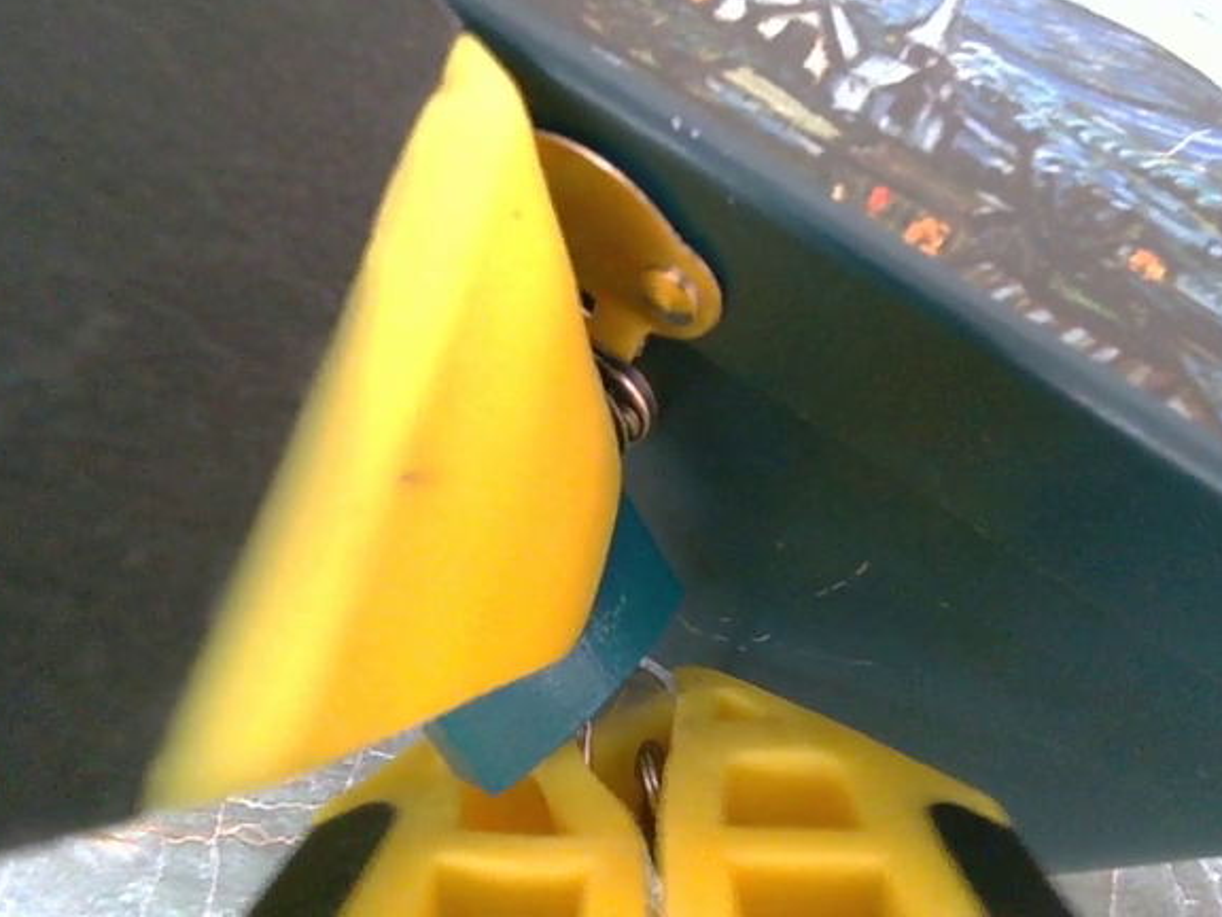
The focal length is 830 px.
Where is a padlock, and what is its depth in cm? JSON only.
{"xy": [542, 701], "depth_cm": 6.7}
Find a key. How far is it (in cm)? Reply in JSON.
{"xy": [648, 760], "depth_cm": 7.1}
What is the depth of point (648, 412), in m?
0.071
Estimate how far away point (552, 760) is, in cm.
7.2
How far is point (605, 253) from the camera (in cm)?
6.2
